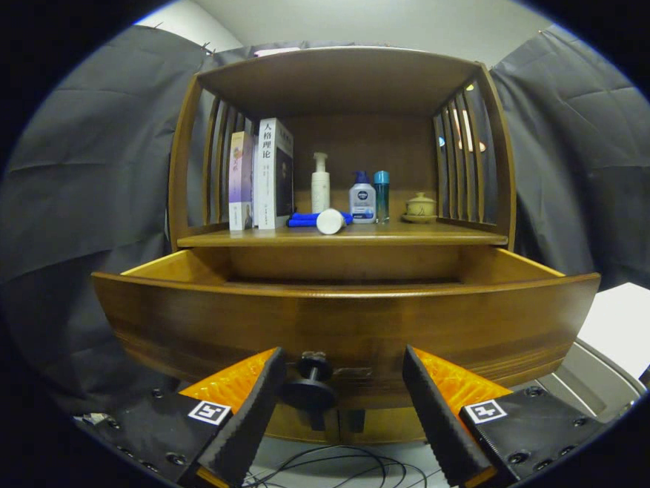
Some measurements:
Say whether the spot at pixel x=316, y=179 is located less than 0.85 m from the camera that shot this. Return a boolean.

true

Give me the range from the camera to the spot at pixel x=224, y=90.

about 0.411 m

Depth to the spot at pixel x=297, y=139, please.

about 0.649 m

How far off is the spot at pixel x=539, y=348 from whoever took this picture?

about 0.125 m

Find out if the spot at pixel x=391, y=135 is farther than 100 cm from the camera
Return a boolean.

false

